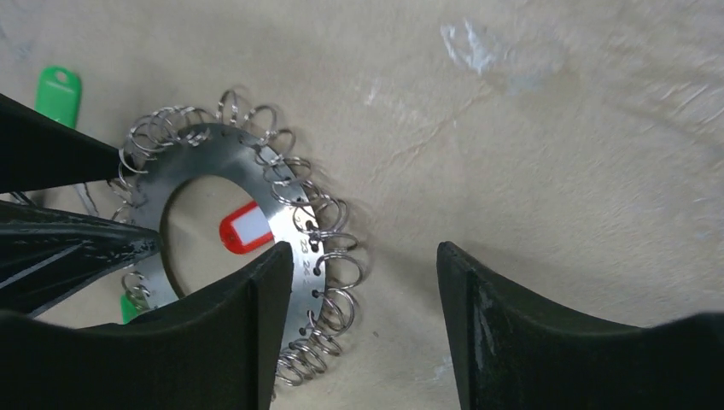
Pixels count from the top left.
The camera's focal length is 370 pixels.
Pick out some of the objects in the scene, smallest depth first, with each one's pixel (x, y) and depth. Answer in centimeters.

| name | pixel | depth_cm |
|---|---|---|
| metal coil spring | [323, 217] | 17.9 |
| red key tag | [247, 229] | 19.2 |

